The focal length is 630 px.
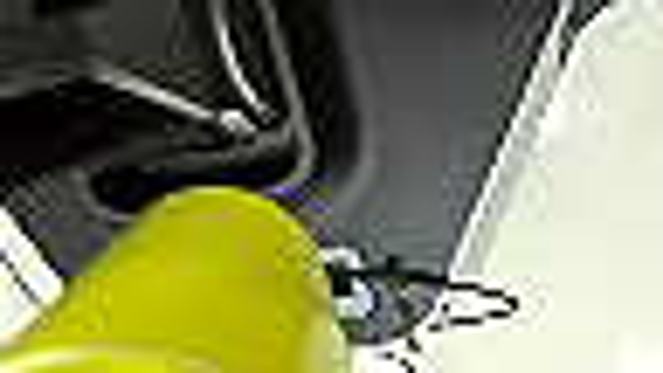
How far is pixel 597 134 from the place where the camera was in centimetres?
70.0

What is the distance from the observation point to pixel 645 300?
74.8cm

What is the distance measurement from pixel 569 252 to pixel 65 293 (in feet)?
2.31

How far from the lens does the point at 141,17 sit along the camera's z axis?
0.34m

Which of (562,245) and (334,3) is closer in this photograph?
(334,3)

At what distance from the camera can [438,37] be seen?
0.41 meters

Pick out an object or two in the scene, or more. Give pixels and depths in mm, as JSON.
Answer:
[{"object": "yellow bowl", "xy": [169, 355], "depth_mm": 100}]

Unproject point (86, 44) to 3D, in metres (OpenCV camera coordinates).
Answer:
(-0.124, -0.072, 0.300)

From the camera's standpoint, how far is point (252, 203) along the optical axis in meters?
0.19

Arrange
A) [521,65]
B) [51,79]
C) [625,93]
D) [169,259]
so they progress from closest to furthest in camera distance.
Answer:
[169,259]
[51,79]
[521,65]
[625,93]

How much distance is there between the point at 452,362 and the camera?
2.772 ft

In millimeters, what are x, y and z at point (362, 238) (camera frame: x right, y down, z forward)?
(21, 36, 451)

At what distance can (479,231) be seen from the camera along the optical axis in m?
0.44

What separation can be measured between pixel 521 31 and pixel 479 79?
3.7cm

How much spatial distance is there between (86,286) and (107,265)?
1.2 cm

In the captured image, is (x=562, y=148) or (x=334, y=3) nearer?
(x=334, y=3)

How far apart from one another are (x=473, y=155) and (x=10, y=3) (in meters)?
0.42

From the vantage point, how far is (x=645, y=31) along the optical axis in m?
0.66
